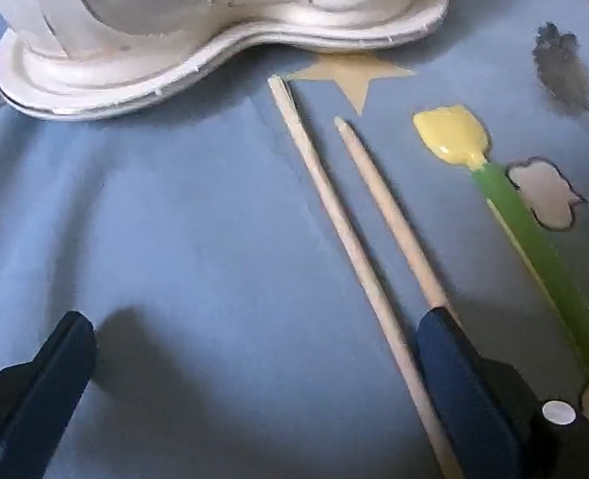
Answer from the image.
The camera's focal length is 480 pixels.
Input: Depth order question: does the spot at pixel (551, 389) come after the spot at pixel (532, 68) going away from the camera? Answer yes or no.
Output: No.
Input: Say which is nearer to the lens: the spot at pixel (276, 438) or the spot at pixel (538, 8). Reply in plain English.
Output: That's the spot at pixel (276, 438).
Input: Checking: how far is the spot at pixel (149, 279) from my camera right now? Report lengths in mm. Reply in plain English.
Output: Close to 128 mm.
